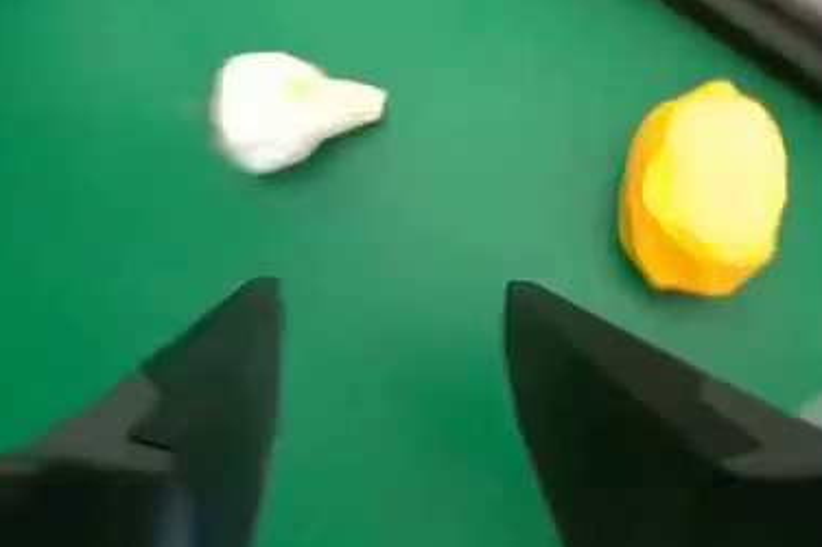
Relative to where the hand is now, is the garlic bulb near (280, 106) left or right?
left
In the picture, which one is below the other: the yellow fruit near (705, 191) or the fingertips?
the fingertips
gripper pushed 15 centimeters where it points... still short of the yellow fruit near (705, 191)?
no
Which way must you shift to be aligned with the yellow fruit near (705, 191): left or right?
right
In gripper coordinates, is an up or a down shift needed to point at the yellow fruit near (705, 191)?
down
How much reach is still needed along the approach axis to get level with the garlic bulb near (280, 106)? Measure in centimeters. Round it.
15 centimeters
